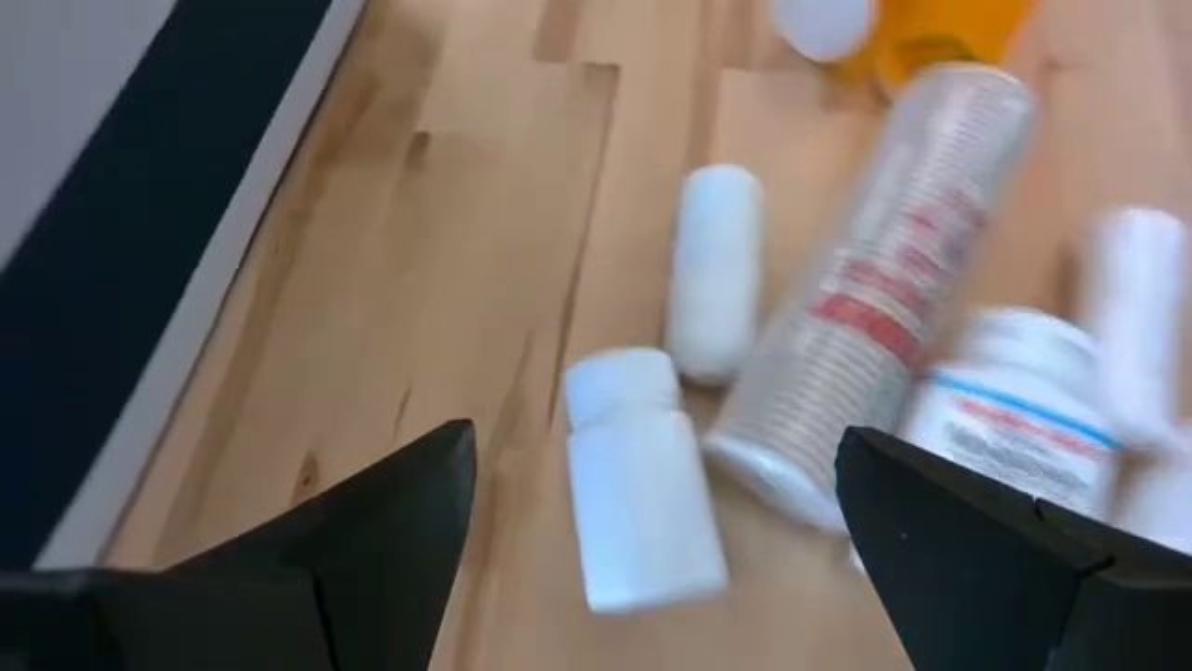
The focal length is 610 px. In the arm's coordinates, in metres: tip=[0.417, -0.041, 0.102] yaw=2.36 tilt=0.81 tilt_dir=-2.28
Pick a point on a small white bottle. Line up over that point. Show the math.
Small white bottle: at (639, 479)
Going straight down, the gripper lands at: (657, 517)
Error right in the picture ≈ -0.005 m
Error up in the picture ≈ 0.012 m
Picture right, in the arm's axes = (cos(yaw), sin(yaw)) = (cos(2.36), sin(2.36)) = (-0.710, 0.704)
Picture up, in the arm's axes = (-sin(yaw), cos(yaw)) = (-0.704, -0.710)
Move = error right × picture right + error up × picture up = -0.005 × (-0.710, 0.704) + 0.012 × (-0.704, -0.710) = (-0.005, -0.012) m
New position = tip + move = (0.417, -0.041) + (-0.005, -0.012) = (0.412, -0.053) m
Length of the move = √((-0.005)² + (-0.012)²) = 0.013 m
Lined up already (within 0.02 m)? 0.013 < 0.02, so yes
